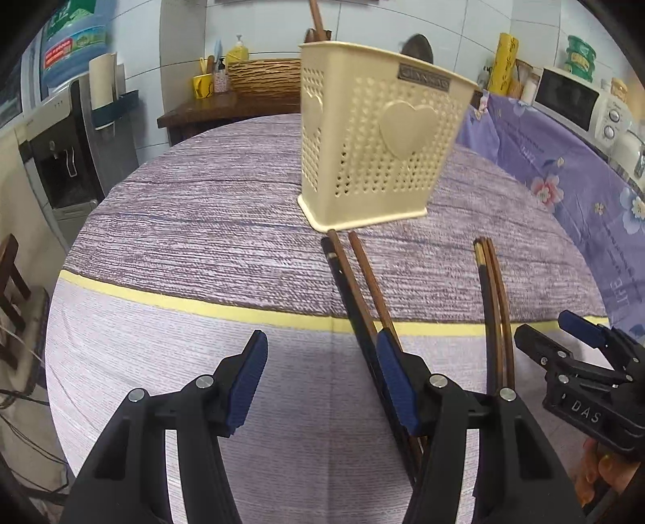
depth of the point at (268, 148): 0.329 meters
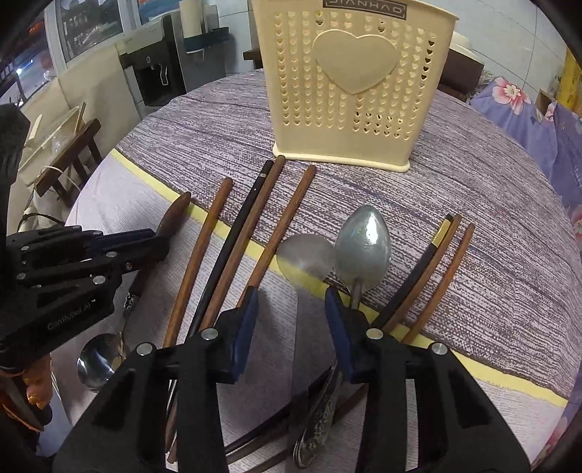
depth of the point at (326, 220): 0.158 meters
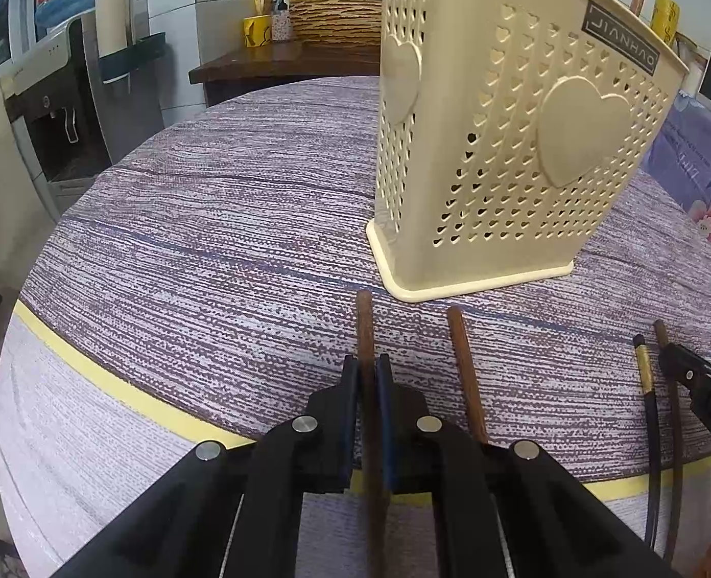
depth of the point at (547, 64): 0.062 meters
